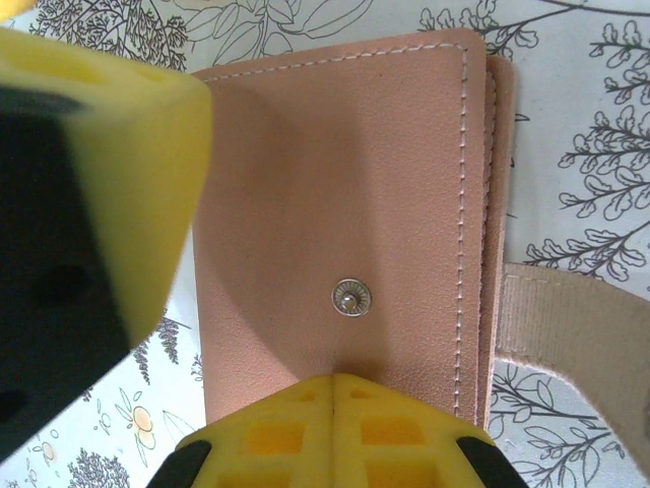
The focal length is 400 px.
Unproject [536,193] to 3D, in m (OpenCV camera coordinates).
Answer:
(0.042, -0.010, 0.080)

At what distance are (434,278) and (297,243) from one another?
3.2 centimetres

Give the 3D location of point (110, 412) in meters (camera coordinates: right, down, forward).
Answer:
(-0.089, 0.069, 0.160)

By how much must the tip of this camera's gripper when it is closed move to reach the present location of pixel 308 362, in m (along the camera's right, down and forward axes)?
(-0.006, -0.007, 0.004)

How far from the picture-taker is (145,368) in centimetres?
14.5

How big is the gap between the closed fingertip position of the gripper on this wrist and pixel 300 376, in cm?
1.0

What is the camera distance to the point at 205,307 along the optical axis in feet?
0.361

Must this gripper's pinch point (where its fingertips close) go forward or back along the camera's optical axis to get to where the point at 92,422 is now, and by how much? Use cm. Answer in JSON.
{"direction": "forward", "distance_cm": 7.4}

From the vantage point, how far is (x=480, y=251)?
0.076m

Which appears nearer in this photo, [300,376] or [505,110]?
[505,110]

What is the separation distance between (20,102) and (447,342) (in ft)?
0.253

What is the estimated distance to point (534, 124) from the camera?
7.8 cm

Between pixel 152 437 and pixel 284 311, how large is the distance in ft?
0.314

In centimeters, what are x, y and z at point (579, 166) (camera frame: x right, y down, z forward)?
(4.9, -1.5, 7.6)

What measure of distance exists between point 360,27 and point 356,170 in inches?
1.41

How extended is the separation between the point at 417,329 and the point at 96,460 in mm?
166

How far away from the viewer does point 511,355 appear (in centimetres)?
8.5

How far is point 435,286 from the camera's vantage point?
8.1cm

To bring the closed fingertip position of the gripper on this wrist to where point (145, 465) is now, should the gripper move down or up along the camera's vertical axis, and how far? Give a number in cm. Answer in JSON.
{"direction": "down", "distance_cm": 5.1}

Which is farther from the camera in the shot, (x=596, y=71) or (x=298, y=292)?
(x=298, y=292)

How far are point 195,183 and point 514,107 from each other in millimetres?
63

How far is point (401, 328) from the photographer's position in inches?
3.35

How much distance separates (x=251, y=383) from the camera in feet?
0.350

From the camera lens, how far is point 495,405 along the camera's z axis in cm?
9.0

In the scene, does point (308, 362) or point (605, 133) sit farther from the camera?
point (308, 362)
